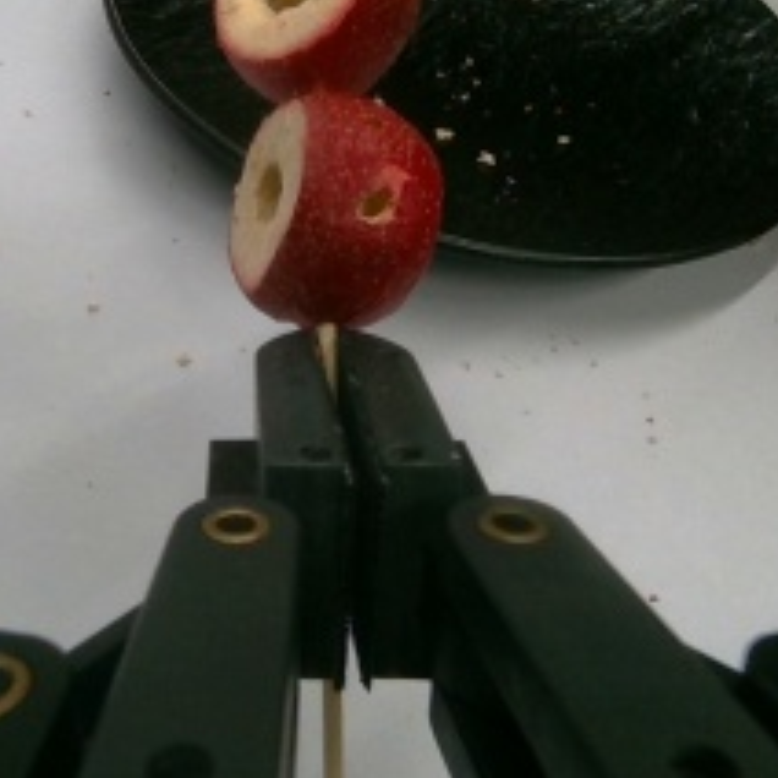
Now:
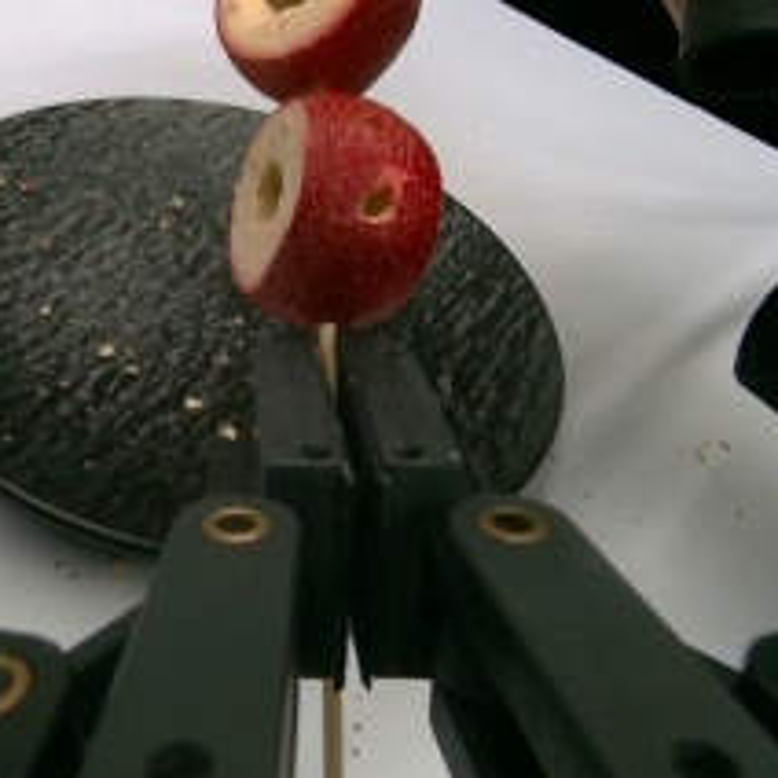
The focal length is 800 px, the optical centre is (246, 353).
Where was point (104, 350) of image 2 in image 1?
hidden
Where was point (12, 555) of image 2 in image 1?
hidden
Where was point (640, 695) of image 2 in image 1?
on the gripper
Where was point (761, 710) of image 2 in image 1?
on the gripper
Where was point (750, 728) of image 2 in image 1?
on the gripper
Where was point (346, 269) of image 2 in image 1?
on the gripper
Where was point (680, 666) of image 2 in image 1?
on the gripper
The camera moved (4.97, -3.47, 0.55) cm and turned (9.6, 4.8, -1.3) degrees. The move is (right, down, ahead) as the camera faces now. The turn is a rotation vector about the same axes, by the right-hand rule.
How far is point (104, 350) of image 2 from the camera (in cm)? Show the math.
In image 1: hidden, so can't triangulate
Depth ≈ 22.4 cm
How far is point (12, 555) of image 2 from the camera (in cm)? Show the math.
In image 1: hidden, so can't triangulate
Depth ≈ 18.5 cm
